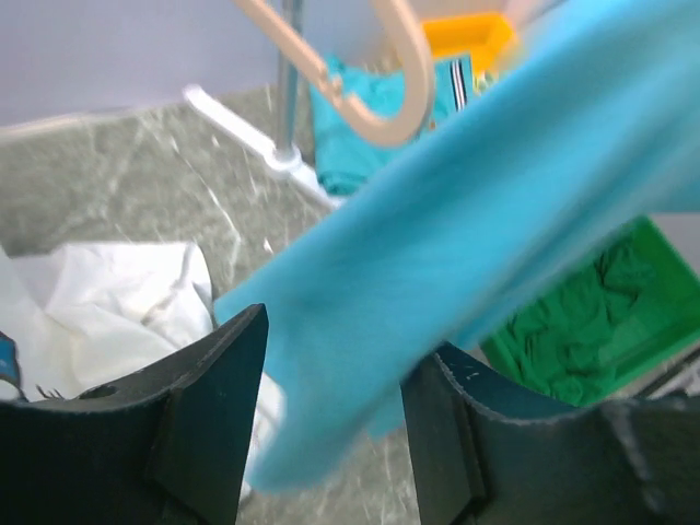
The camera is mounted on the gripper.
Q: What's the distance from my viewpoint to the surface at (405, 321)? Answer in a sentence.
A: The photo places the surface at (405, 321) at a depth of 13.5 centimeters.
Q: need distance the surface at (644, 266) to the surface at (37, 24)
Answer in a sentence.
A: The estimated distance from the surface at (37, 24) to the surface at (644, 266) is 91.0 centimeters.
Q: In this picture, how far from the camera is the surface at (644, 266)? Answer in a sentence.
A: The photo places the surface at (644, 266) at a depth of 66.7 centimeters.
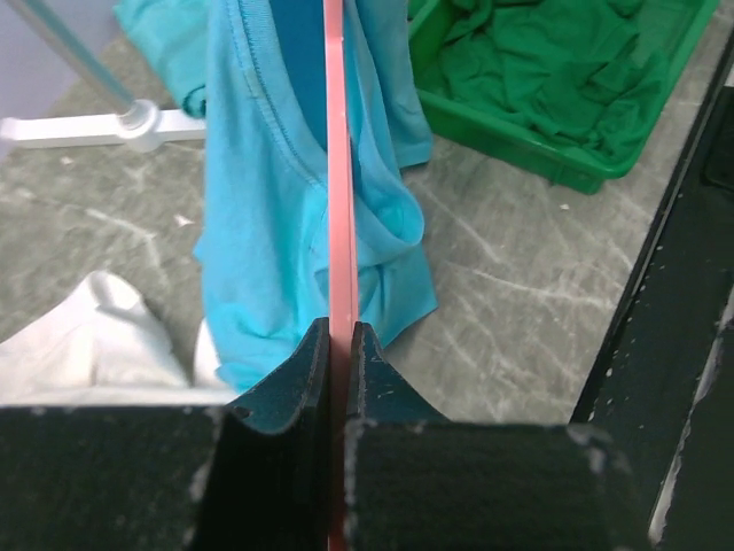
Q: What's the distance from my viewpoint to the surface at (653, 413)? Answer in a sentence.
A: The photo places the surface at (653, 413) at a depth of 33.8 centimeters.
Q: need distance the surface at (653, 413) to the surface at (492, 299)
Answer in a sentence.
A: The estimated distance from the surface at (492, 299) to the surface at (653, 413) is 14.8 centimeters.
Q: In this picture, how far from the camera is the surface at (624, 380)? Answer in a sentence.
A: The photo places the surface at (624, 380) at a depth of 35.1 centimeters.
